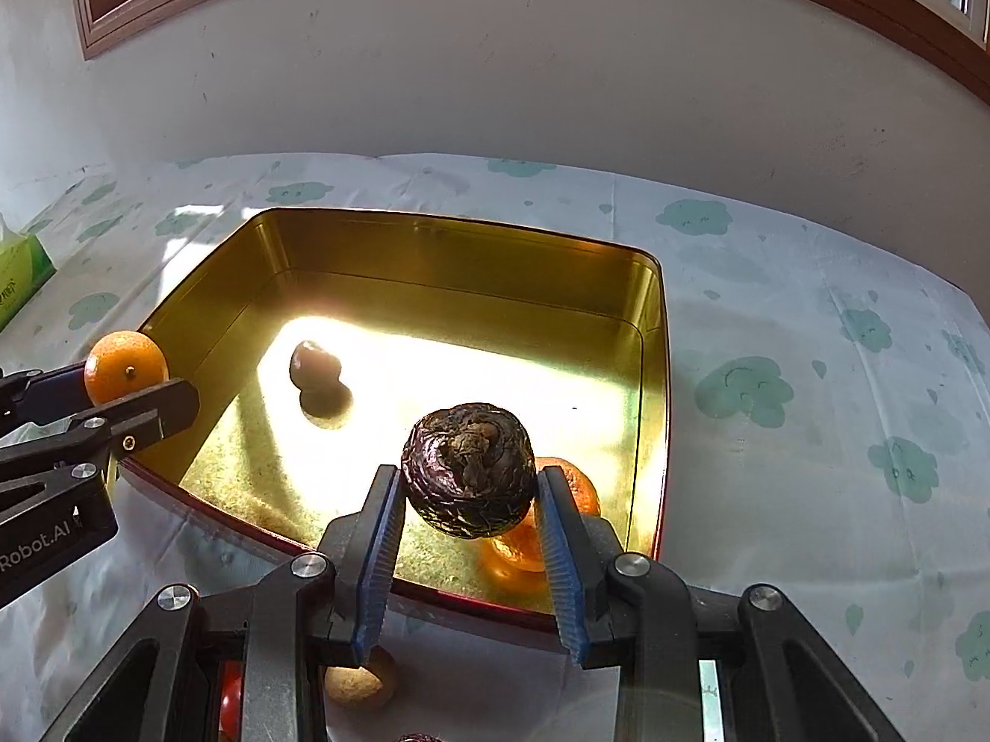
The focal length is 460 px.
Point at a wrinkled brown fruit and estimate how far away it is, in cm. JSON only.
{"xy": [469, 455], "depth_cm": 10.9}
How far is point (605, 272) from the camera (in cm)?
22.5
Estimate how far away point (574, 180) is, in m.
0.362
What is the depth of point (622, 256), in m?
0.215
